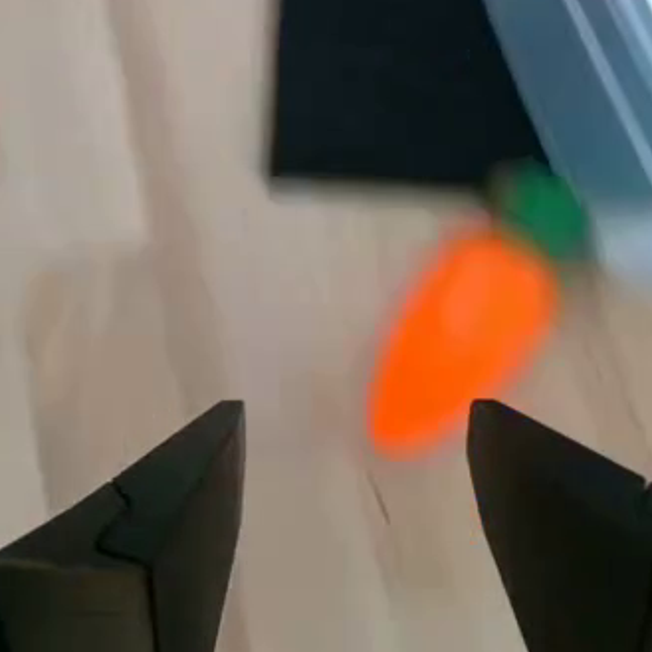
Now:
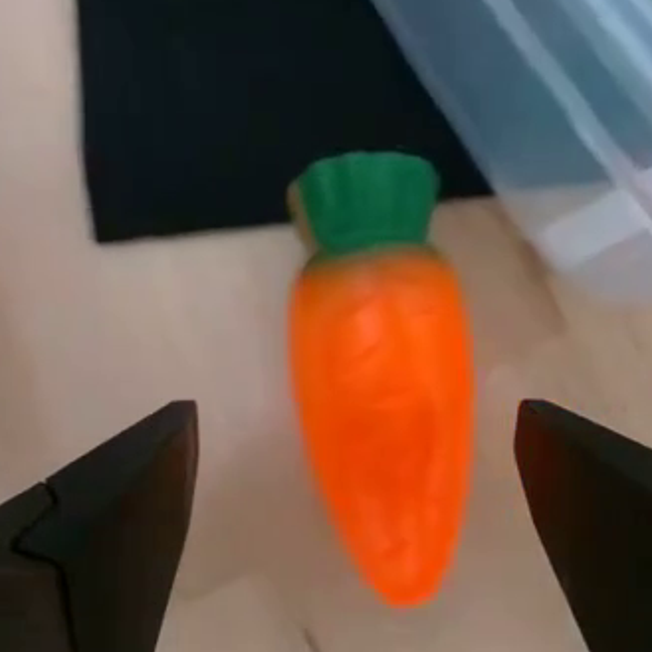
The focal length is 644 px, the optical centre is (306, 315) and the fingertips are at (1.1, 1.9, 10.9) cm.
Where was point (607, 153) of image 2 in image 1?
out of view
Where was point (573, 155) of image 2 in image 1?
[636, 178]
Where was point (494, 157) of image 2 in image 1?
[572, 174]
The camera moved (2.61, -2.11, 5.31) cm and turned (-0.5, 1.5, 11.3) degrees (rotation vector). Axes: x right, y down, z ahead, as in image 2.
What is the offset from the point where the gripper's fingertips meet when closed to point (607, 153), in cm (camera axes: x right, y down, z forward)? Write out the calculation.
In image 1: out of view, so can't triangulate
Depth ≈ 9.4 cm
Right of the camera = (x − centre x) × depth ÷ focal length = (607 − 306) × 9.4 ÷ 644 = 4.4 cm
Down from the camera = (y − centre y) × depth ÷ focal length = (153 − 315) × 9.4 ÷ 644 = -2.4 cm
From the fingertips = (right, down, depth) − fingertips = (4.4, -2.4, 9.4) − (1.1, 1.9, 10.9) = (3.3, -4.3, -1.5) cm
If I closed now, would that point be between the fingertips? no
